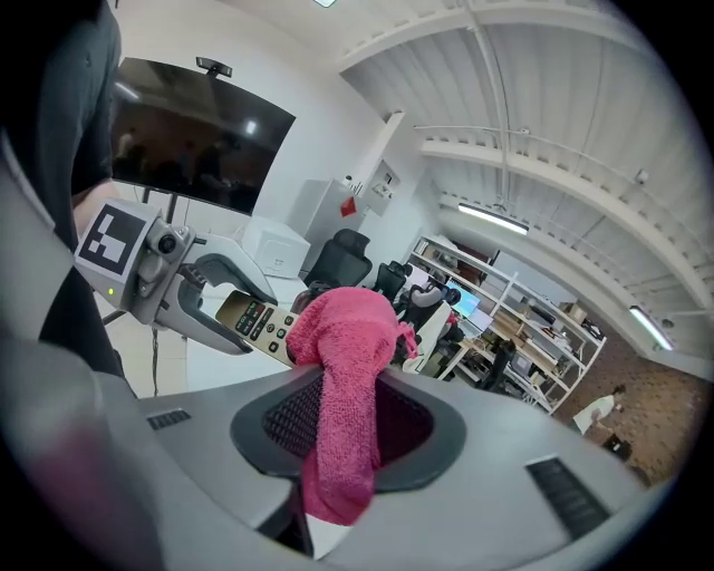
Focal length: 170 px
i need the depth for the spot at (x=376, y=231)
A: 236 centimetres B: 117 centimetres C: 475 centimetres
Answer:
A
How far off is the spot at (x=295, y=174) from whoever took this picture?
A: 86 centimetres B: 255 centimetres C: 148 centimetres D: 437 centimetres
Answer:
C
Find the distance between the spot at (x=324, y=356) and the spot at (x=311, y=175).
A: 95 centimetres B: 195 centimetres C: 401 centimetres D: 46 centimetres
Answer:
B
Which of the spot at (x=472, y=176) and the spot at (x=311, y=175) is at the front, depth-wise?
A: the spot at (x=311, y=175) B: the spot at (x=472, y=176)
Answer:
A
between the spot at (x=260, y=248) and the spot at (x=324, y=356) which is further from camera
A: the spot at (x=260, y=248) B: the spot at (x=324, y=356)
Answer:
A
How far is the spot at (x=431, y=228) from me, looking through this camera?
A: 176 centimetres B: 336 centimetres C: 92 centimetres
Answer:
B
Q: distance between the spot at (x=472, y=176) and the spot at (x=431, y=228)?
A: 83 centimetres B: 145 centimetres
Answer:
B
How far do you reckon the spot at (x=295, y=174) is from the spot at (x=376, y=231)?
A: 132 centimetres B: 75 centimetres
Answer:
A
